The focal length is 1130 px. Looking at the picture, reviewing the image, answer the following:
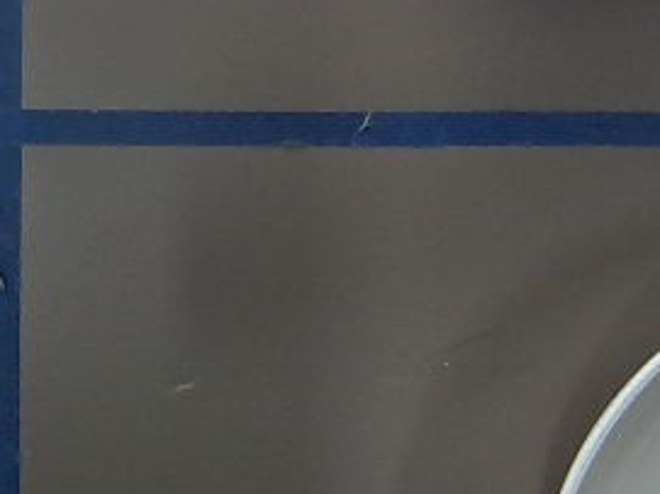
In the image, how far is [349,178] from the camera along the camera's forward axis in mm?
322

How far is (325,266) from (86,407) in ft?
0.260

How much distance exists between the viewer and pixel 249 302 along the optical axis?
12.64 inches

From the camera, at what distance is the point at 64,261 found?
12.25 inches

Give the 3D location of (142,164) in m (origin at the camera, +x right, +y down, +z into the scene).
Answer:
(-0.052, -0.023, 0.312)

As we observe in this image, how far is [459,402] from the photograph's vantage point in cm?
33.4

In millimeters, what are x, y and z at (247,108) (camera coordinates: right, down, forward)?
(-23, -39, 315)

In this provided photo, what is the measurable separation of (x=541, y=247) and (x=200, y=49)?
0.112m

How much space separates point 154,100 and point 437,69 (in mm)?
80

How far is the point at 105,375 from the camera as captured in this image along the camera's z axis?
1.039 feet

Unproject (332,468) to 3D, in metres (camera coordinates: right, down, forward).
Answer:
(0.000, 0.064, 0.330)

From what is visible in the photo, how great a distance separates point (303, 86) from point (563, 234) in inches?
3.39

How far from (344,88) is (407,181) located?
3.2cm

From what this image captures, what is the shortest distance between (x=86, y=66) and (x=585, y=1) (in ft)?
0.462

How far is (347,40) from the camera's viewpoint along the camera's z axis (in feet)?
1.040

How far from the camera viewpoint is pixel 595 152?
0.332m

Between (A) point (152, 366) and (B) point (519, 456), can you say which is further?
(B) point (519, 456)

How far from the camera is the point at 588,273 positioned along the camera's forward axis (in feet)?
1.102

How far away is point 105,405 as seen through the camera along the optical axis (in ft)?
1.042
